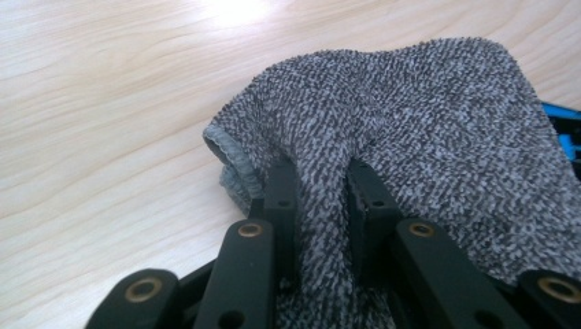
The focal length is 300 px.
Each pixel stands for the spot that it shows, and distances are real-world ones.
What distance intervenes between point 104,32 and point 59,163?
7.7 cm

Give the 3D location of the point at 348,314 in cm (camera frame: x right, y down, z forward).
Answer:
(1.4, 3.6, 7.1)

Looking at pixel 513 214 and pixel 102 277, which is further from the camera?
pixel 102 277

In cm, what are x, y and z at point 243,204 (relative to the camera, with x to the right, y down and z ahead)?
(-1.9, 1.6, 11.9)

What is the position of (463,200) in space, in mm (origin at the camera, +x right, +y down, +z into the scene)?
(52, 11, 89)

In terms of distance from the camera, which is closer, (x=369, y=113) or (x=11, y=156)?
(x=369, y=113)

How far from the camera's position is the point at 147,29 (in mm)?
162

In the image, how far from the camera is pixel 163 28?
0.537 feet

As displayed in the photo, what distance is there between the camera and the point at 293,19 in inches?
6.91

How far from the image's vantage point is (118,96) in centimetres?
14.5

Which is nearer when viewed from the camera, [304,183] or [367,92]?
[304,183]

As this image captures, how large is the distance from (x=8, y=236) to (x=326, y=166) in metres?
0.129

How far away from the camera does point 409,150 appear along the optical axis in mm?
96

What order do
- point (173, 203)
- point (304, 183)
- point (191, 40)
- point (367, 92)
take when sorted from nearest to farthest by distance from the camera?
point (304, 183) < point (367, 92) < point (173, 203) < point (191, 40)

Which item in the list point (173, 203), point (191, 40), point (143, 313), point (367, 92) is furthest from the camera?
point (191, 40)

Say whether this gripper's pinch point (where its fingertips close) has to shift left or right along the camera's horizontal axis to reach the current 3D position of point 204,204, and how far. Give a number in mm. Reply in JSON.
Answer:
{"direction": "left", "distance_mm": 47}

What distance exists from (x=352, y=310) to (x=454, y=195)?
0.153ft

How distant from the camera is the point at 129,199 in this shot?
0.127 metres

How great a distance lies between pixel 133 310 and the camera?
0.051m

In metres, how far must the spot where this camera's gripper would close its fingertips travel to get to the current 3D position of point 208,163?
0.053

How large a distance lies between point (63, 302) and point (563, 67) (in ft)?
0.942

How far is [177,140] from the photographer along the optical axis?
0.140 metres

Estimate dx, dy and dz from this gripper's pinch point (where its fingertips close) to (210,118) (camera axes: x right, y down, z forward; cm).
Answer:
(-4.9, -3.0, 3.2)

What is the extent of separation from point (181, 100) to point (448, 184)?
0.405ft

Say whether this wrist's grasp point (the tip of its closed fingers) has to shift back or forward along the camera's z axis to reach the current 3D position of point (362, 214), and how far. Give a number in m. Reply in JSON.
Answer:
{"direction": "back", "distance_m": 0.042}

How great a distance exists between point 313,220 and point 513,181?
6.6cm

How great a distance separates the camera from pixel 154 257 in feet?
0.392
